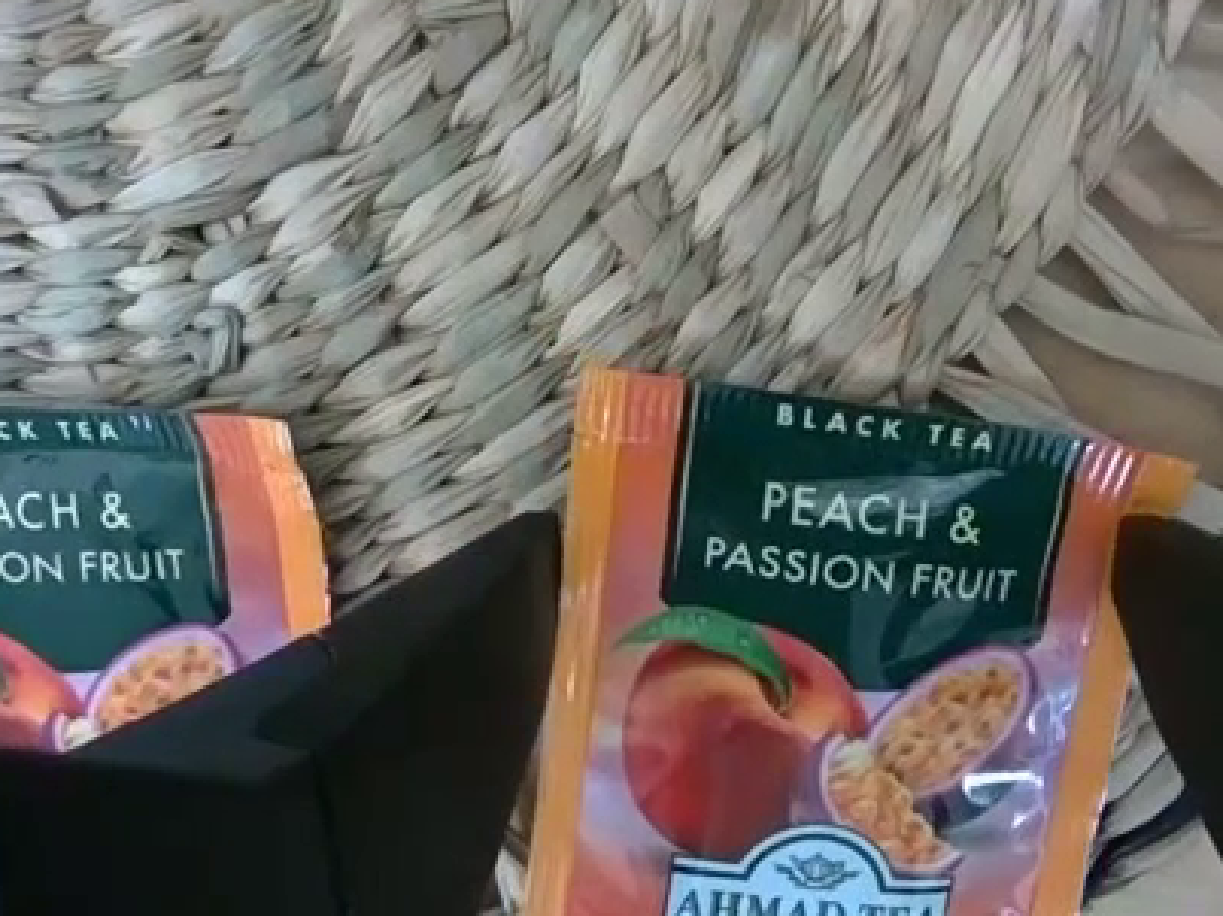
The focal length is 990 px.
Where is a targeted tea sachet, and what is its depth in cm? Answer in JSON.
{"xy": [842, 659], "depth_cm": 10.2}
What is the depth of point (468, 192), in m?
0.105
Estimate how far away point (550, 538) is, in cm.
10.3
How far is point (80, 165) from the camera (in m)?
0.107
